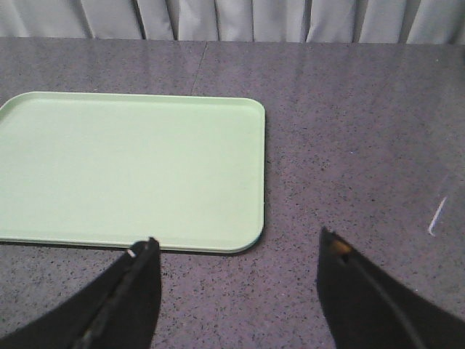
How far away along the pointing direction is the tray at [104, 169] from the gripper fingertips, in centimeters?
around 30 centimeters
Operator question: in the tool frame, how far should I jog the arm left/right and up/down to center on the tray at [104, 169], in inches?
left: 6 inches and down: 3 inches
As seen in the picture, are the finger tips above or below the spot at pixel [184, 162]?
below
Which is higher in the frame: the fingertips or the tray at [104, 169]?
the tray at [104, 169]
